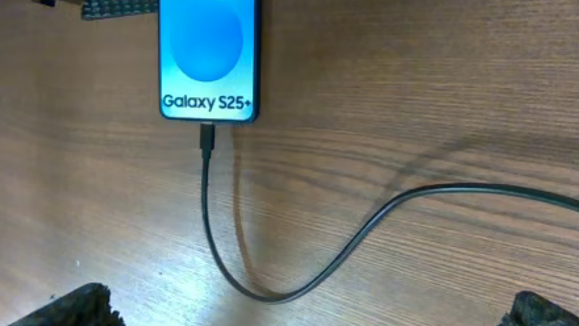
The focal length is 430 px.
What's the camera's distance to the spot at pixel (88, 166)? 436 millimeters
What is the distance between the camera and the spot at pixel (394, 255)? 246 millimeters
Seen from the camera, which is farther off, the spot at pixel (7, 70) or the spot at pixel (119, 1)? the spot at pixel (7, 70)
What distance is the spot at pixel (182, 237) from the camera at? 358 millimeters
